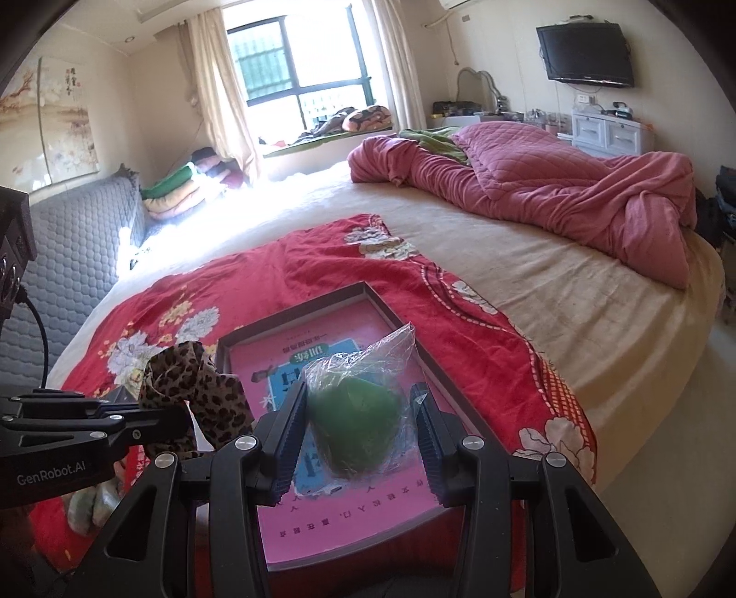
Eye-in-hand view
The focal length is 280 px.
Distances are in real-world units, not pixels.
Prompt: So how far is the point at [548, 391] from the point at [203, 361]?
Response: approximately 0.9 feet

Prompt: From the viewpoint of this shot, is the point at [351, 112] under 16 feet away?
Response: yep

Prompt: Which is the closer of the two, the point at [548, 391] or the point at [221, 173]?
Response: the point at [548, 391]

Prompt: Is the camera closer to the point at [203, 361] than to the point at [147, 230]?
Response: yep

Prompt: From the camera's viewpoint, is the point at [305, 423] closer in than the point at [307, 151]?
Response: yep

